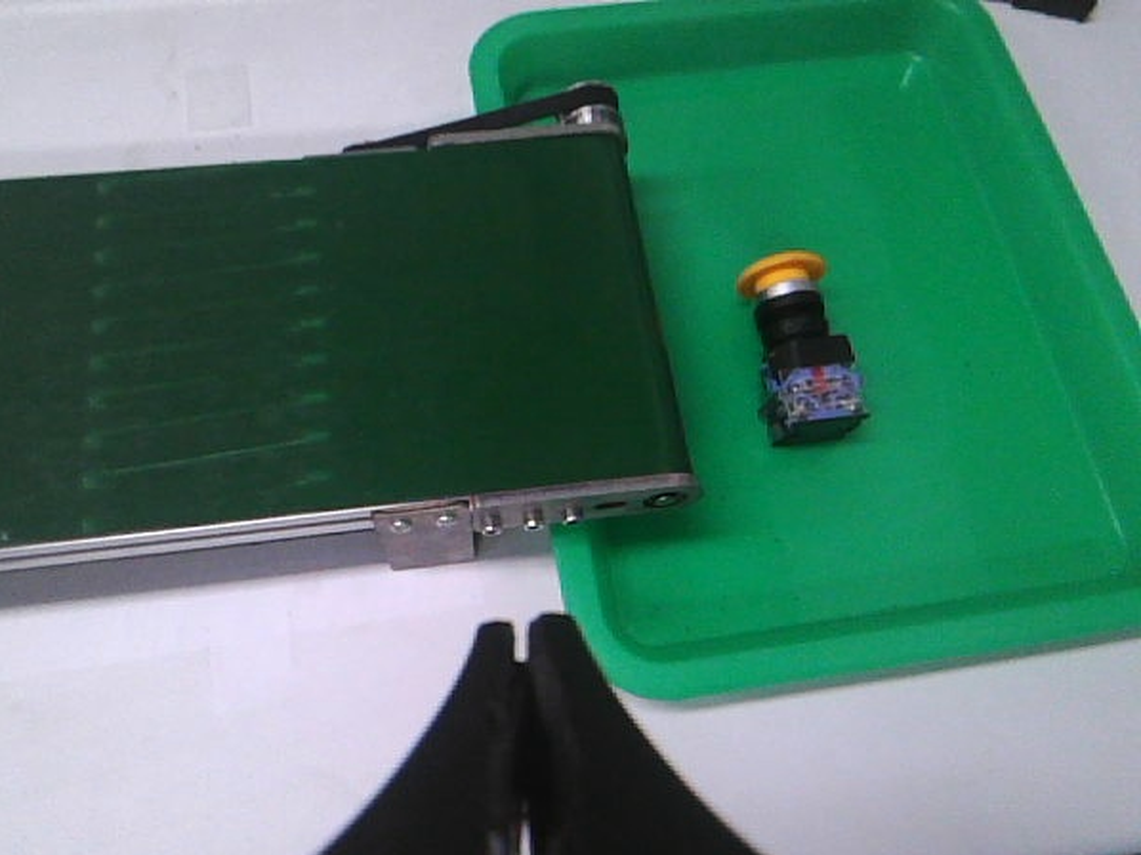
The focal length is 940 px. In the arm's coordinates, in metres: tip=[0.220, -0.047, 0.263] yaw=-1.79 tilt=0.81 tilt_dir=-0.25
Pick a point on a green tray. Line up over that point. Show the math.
Green tray: pixel (863, 132)
Spot straight below the gripper: (527, 825)
Offset right in the picture ≈ 0.173 m
Offset up in the picture ≈ 0.319 m
Picture right, in the arm's axes = (cos(yaw), sin(yaw)) = (cos(-1.79), sin(-1.79)) = (-0.217, -0.976)
Picture up, in the arm's axes = (-sin(yaw), cos(yaw)) = (0.976, -0.217)
Move = offset right * picture right + offset up * picture up = 0.173 * (-0.217, -0.976) + 0.319 * (0.976, -0.217) = (0.274, -0.238) m
Target = tip + move = (0.220, -0.047) + (0.274, -0.238) = (0.494, -0.285) m
Distance to move = sqrt(0.274^2 + (-0.238)^2) = 0.363 m
Lined up before moving (within 0.02 m)? 0.363 >= 0.02, so no
